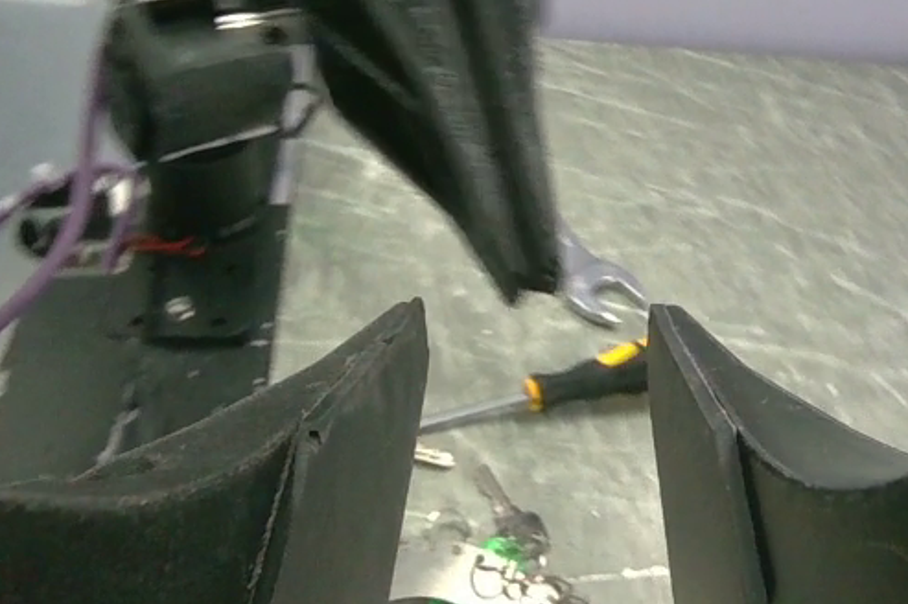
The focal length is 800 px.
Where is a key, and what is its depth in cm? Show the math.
Pixel: (518, 523)
Edge pixels: (475, 484), (545, 552)
Size in pixels = √((545 - 475)² + (552 - 484)²) = 98 px
Real size ≈ 4.7 cm
Depth = focal length · real size / size in pixels = 800 · 4.7 / 98 = 38.4 cm
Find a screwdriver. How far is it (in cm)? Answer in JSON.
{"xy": [605, 376], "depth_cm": 43.2}
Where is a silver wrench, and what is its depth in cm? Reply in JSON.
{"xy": [590, 275], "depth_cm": 50.9}
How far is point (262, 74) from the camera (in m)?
0.404
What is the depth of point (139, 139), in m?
0.392
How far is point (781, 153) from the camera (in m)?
0.667
